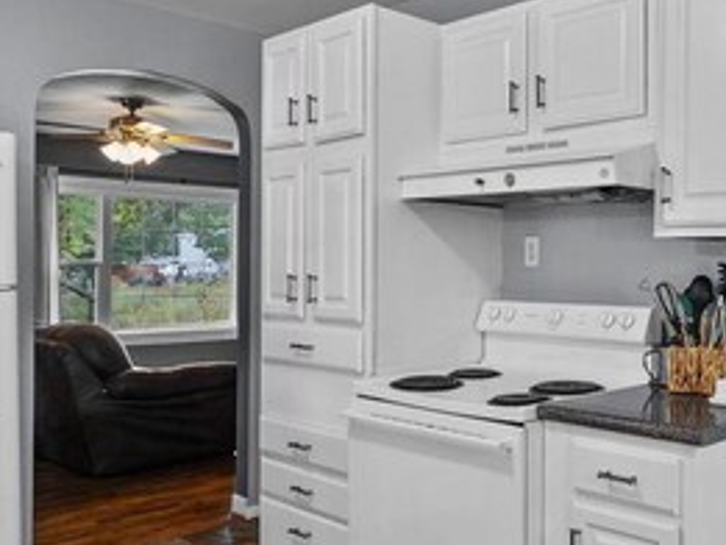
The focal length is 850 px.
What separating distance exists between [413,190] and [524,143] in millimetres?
427

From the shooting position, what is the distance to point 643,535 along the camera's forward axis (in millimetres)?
1927

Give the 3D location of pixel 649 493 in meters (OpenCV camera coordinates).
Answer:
(0.68, 0.53, 1.92)

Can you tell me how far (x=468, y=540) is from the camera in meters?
2.32

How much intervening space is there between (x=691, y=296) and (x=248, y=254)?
270 centimetres

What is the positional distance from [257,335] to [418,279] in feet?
5.38

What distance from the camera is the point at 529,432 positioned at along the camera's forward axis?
2.18m

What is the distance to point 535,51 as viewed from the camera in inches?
109

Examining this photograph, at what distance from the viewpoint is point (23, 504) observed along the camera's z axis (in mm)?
3898

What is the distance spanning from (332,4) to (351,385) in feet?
6.19

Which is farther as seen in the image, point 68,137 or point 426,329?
point 68,137

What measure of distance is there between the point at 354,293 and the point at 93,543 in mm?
2052

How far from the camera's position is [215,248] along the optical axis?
873 centimetres

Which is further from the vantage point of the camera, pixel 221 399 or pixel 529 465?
pixel 221 399

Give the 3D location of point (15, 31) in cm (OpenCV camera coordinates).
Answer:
(-135, -98, 393)

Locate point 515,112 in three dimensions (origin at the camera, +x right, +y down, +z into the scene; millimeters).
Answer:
(522, -539, 2835)

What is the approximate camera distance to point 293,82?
3.44 m

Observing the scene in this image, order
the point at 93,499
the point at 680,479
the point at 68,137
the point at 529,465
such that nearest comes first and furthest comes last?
the point at 680,479
the point at 529,465
the point at 93,499
the point at 68,137

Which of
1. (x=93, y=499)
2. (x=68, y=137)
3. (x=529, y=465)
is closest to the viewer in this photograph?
(x=529, y=465)

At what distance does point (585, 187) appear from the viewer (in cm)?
240

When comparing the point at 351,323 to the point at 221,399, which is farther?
the point at 221,399

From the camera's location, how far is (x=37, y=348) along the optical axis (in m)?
5.70

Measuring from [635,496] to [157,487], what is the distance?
3.87m
